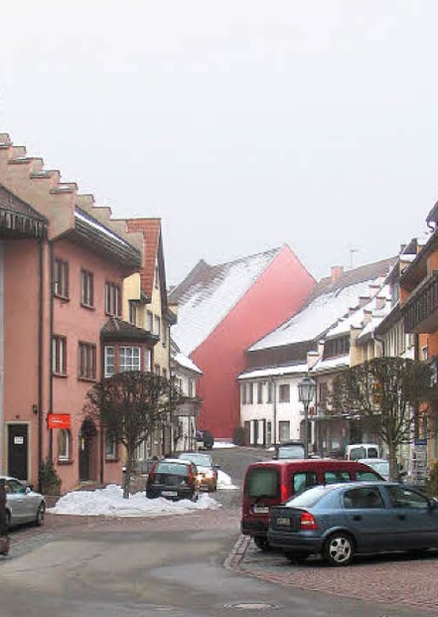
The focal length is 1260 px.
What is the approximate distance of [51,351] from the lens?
4607 centimetres

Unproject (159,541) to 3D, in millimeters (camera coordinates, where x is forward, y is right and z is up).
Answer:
(27814, -1318, -5160)

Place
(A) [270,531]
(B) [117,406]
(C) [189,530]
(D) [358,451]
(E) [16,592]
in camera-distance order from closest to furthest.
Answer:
1. (E) [16,592]
2. (A) [270,531]
3. (C) [189,530]
4. (B) [117,406]
5. (D) [358,451]

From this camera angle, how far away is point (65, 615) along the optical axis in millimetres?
15296

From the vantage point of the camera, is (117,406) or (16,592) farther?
(117,406)

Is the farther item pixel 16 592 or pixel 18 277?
pixel 18 277

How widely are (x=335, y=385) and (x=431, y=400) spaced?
538 cm

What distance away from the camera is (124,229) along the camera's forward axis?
5786cm

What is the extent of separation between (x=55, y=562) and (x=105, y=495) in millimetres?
19544

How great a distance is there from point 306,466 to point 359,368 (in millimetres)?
18330

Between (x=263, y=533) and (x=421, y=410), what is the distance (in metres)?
21.8

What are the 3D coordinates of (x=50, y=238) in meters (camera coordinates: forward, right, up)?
(46.17, -6.21, 2.56)

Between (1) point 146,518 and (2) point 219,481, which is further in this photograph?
(2) point 219,481

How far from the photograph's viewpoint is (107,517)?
3639 cm

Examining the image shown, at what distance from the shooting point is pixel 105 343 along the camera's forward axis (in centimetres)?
5326

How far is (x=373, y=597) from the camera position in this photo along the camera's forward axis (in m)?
17.0

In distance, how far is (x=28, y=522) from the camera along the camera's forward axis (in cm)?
3111

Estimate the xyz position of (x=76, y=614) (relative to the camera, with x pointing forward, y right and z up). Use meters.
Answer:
(15.40, -1.74, -3.74)

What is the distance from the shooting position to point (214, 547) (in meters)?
26.3

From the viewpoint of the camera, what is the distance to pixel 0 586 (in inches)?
744

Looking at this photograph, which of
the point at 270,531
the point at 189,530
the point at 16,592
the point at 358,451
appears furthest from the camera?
the point at 358,451

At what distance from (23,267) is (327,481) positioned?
22.8m

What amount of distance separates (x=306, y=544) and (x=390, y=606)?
5740 millimetres
